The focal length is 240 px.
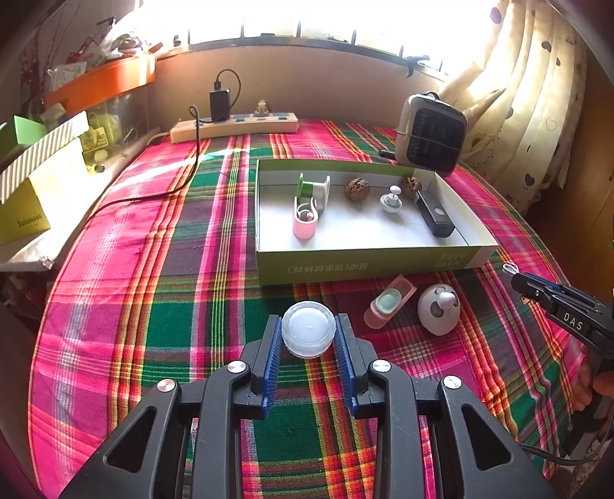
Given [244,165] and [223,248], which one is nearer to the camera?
[223,248]

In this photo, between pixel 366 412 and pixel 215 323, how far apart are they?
0.402 feet

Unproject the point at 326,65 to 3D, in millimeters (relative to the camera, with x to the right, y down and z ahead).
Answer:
(49, -488, 442)

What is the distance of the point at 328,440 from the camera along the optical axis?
0.109 metres

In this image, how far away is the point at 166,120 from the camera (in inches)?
18.36

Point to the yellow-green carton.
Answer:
(22,220)

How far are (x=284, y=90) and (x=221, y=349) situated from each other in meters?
0.595

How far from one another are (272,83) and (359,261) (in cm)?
54.8

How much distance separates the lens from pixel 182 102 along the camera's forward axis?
0.447 m

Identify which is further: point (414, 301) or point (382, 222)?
point (382, 222)

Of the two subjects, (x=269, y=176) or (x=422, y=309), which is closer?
(x=422, y=309)

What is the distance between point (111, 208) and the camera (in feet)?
0.744

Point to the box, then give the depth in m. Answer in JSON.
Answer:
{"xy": [368, 264], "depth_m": 0.172}

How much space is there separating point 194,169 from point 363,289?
262 mm

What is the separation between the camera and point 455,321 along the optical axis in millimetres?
158

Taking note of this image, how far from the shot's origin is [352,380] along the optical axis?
71 millimetres

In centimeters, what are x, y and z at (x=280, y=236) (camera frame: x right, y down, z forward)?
(-2.4, -2.2, 21.2)

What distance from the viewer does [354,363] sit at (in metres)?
0.079

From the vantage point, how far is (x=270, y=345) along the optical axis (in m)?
0.091
